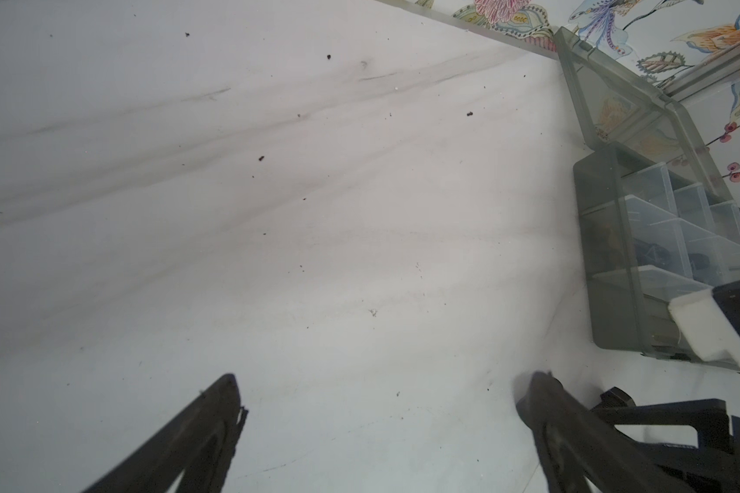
How far in the gripper's pointing direction does the grey organizer box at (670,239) lie beyond the fingertips, in inches?
7.7
Gripper needs to go left or right to reach the grey organizer box?
right
